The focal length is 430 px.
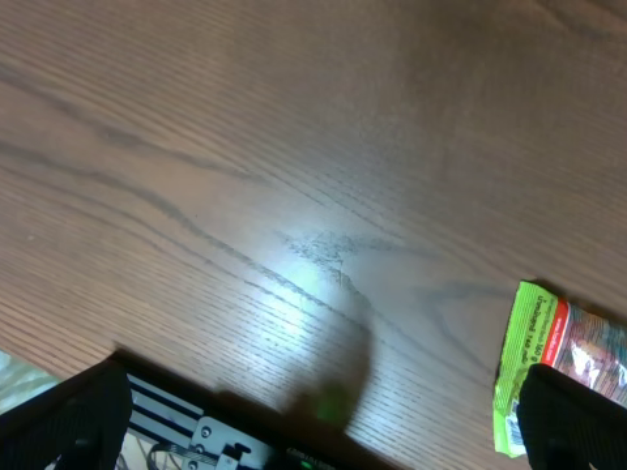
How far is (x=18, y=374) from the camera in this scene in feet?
1.40

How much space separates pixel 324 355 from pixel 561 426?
0.968 feet

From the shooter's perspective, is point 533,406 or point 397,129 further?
point 397,129

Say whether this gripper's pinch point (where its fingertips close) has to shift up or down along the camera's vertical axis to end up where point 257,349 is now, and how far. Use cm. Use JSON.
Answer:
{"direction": "down", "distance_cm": 6.7}

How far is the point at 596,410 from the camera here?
0.230ft

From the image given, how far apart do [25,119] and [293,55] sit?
244 mm

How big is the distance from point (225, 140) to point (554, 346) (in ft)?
0.96

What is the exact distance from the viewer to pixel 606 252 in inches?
12.11

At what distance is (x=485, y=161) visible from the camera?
311mm

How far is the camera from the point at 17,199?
15.26 inches

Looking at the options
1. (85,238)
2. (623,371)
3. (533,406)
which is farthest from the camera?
(85,238)

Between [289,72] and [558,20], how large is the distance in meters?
0.19

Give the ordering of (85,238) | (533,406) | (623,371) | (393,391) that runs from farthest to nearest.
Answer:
(85,238)
(393,391)
(623,371)
(533,406)

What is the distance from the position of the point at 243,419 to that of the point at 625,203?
35.3 centimetres

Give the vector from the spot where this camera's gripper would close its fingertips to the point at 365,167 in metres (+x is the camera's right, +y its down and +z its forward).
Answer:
(0.039, -0.086, 0.233)

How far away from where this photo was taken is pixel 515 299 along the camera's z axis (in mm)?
325

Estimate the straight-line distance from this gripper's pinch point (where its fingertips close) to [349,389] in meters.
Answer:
0.29

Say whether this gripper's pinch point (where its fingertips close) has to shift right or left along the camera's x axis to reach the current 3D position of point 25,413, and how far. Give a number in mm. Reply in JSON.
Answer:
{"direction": "left", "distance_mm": 47}

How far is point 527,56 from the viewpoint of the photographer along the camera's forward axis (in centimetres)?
29.4

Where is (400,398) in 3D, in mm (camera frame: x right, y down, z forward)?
(74, 139, 359)

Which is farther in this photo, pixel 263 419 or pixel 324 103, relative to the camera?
pixel 263 419

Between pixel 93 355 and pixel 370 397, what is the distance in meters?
0.26

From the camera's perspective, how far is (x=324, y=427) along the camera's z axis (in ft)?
1.24

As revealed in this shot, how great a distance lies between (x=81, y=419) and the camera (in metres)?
0.08

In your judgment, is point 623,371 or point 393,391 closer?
point 623,371

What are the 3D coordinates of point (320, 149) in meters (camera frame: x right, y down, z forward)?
(0.006, -0.067, 0.331)

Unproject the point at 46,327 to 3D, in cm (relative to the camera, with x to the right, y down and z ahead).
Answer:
(-25.8, 8.9, 41.0)
